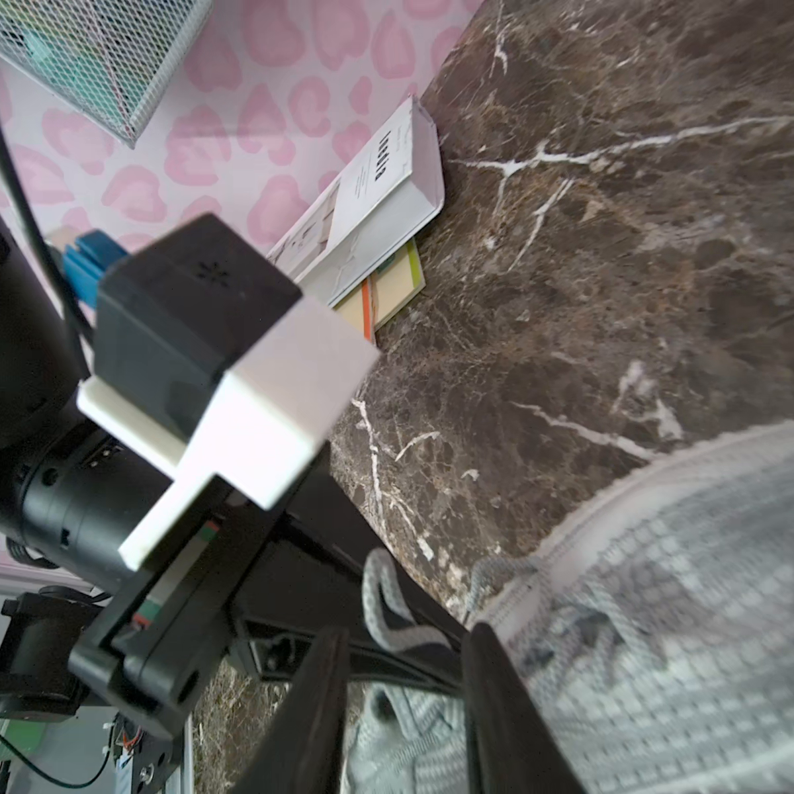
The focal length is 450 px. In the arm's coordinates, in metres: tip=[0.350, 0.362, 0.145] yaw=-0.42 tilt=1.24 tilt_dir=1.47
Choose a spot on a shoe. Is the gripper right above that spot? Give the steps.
Shoe: pixel (740, 624)
Spot straight below the gripper: (577, 691)
Error right in the image ~ 0.051 m
Error up in the image ~ 0.013 m
Image right, in the arm's axes = (cos(yaw), sin(yaw)) = (cos(-0.42), sin(-0.42)) = (0.913, -0.408)
Image up, in the arm's axes = (-sin(yaw), cos(yaw)) = (0.408, 0.913)
Move = error right * image right + error up * image up = 0.051 * (0.913, -0.408) + 0.013 * (0.408, 0.913) = (0.052, -0.009) m
Target = tip + move = (0.350, 0.362) + (0.052, -0.009) = (0.402, 0.353) m
Length of the move = sqrt(0.052**2 + (-0.009)**2) = 0.053 m
Lined up (within 0.02 m)? 0.053 >= 0.02, so no
